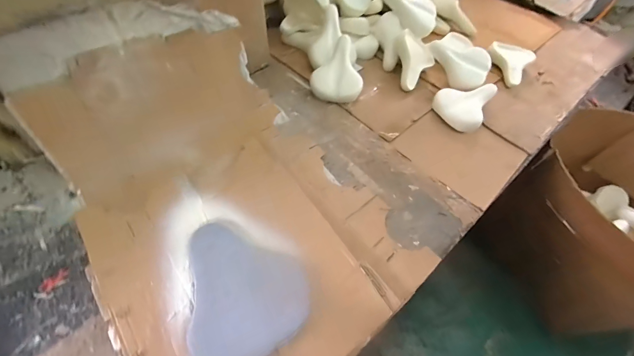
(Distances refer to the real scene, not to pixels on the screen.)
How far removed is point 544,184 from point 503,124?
1.000 feet

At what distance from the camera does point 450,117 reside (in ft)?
3.726

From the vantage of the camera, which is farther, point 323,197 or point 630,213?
point 630,213

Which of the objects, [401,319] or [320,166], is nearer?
[320,166]

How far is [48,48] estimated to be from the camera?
2.102 feet

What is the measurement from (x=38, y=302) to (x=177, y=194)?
13.32 inches

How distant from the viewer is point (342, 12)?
137.2 cm

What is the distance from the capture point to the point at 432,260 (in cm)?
77.2

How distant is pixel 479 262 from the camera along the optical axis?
1.611 meters

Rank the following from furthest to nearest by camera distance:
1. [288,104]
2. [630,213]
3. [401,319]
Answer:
[630,213], [401,319], [288,104]

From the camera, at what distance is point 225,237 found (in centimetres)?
70.9

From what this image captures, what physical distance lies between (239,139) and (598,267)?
1.396m

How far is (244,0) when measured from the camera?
1.010 meters

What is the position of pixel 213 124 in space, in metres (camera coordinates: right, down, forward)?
(-0.306, -0.160, 0.888)

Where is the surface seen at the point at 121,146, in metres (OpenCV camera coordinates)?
(-0.492, -0.079, 0.757)

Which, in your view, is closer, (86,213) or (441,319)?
(86,213)

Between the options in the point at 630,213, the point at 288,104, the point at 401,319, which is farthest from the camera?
the point at 630,213

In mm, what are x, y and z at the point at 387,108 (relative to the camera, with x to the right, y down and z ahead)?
(270, -266, 1155)

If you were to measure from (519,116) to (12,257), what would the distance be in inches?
62.55

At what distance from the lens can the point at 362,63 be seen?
132.5cm

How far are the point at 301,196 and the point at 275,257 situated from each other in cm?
17.2

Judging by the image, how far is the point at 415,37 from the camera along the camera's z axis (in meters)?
1.349

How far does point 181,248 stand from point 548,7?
2.367 metres
